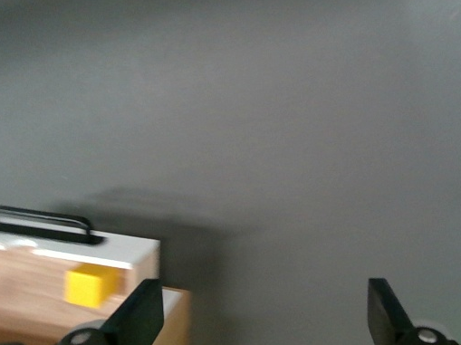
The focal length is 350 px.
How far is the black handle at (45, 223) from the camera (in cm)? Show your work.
Real span: about 3.6 cm
Opposite edges: (44, 237), (47, 212)
Span in the image = sqrt((47 - 44)^2 + (237 - 212)^2) = 25 px
Depth = focal length * real span / span in the image = 350 * 3.6 / 25 = 50.4 cm
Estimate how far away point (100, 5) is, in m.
0.564
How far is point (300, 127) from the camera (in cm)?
57.2
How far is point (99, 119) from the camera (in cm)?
61.0
